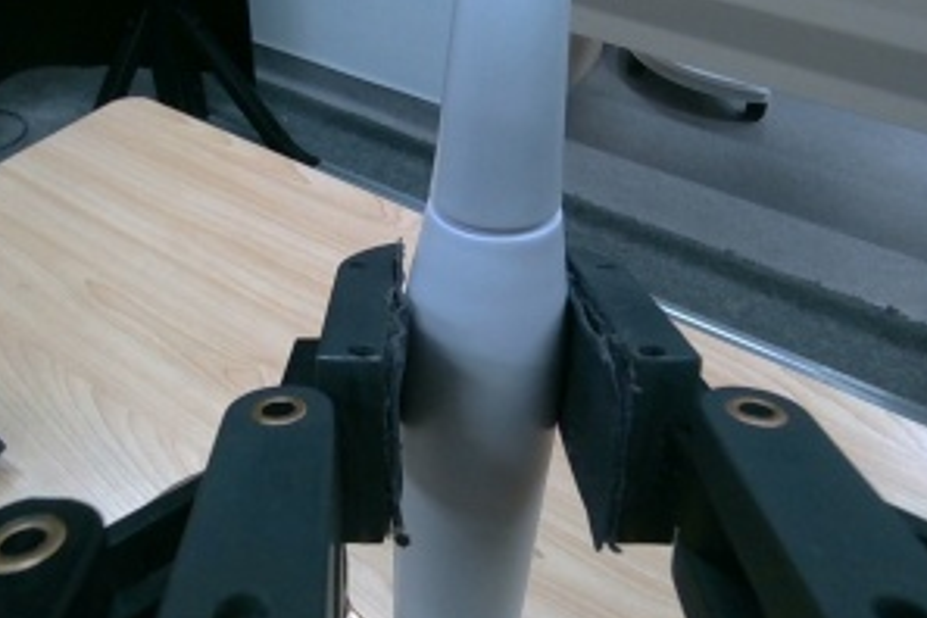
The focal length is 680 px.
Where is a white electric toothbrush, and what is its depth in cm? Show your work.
Location: (488, 257)
Endpoints: (415, 254), (564, 263)
Span in pixels = sqrt((564 - 415)^2 + (263 - 254)^2) = 149 px
Actual span: about 1.9 cm
Depth = focal length * actual span / span in pixels = 680 * 1.9 / 149 = 8.7 cm
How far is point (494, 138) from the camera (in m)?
0.079
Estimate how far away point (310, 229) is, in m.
0.486
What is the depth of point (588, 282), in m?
0.091
